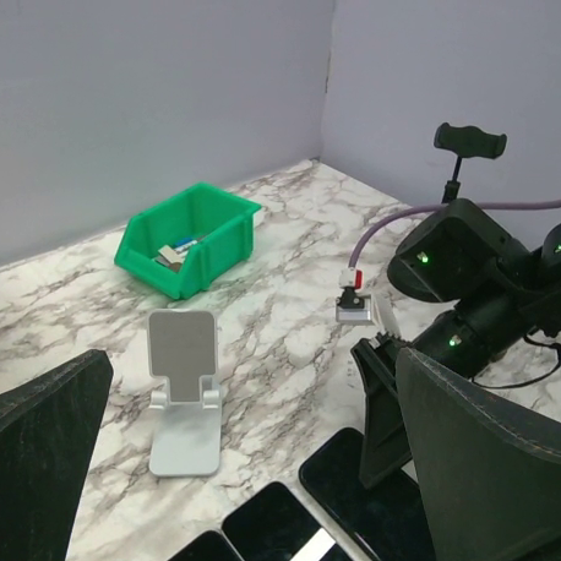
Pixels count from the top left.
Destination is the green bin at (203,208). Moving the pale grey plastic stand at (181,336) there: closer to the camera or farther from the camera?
farther

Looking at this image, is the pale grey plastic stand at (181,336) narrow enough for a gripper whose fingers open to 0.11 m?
Yes

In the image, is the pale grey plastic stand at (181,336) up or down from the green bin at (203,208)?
down

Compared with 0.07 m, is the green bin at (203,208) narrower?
No

